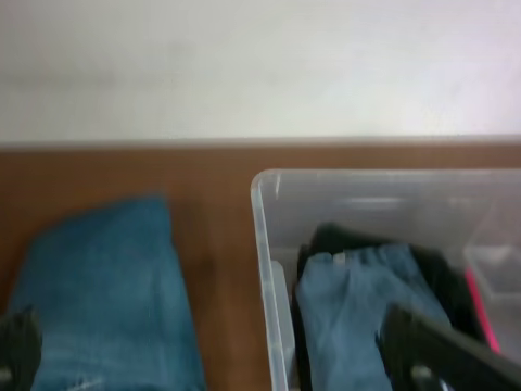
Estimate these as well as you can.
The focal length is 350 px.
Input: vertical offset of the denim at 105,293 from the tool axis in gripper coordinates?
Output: 0.174 meters down.
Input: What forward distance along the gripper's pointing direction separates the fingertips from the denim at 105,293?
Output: Approximately 0.207 meters.
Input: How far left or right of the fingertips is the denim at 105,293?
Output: 0.111 meters to the left.
